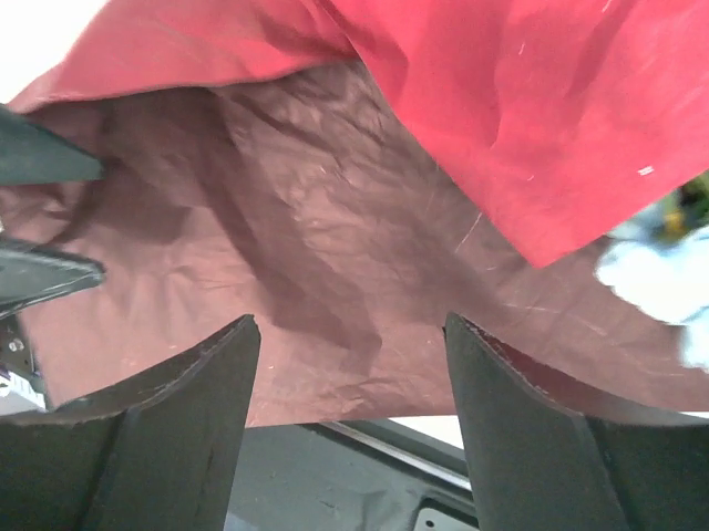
In this image, the depth of point (455, 87) is roughly 7.8 inches.
Between the paper at (334, 221) and point (552, 217), the object deeper in the scene is the paper at (334, 221).
Point (216, 158) has a depth from the camera of 11.5 inches.
The distance between the lens and point (485, 510) is 4.1 inches.
Of the two, point (174, 60) and point (73, 259), the farther is point (174, 60).
In camera coordinates, point (21, 30) has a depth of 13.0 inches.
Point (485, 510) lies at a distance from the paper at (334, 221) of about 7.7 inches.
